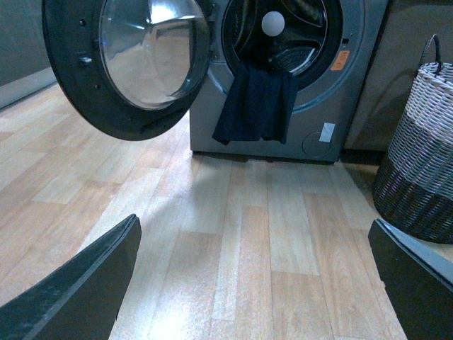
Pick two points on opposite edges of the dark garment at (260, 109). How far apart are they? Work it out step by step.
Actual size ≈ 22.6 cm
Edges: (225, 101), (290, 116)
Size in the image = √((290 − 225)² + (116 − 101)²) = 67 px
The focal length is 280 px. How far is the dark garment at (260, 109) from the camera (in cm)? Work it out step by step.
Depth = focal length × actual size / size in the image = 280 × 22.6 / 67 = 94.4 cm
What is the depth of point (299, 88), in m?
0.969
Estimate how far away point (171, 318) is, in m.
0.609
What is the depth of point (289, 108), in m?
0.957
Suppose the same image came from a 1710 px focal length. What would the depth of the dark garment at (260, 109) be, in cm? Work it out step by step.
Depth = focal length × actual size / size in the image = 1710 × 22.6 / 67 = 576.8 cm
